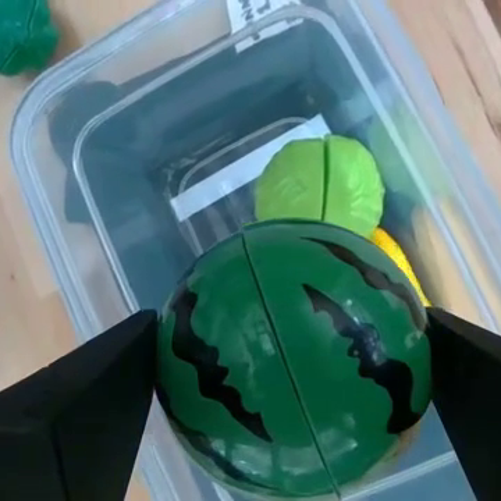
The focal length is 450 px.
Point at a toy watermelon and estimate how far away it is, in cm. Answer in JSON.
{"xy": [292, 388], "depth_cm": 7.8}
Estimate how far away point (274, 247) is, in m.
0.088
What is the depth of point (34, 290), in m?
0.245
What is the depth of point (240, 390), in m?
0.078
